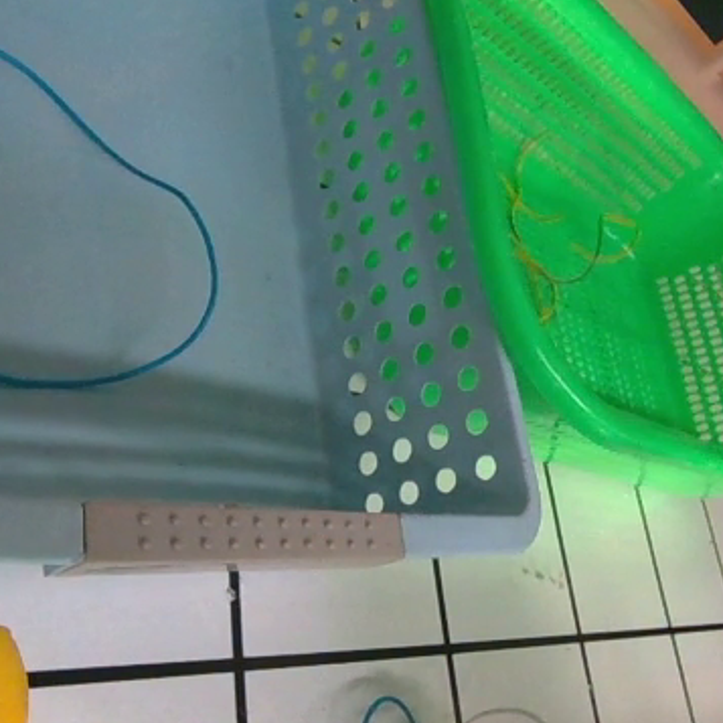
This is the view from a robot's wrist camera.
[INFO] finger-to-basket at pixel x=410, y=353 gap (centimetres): 19
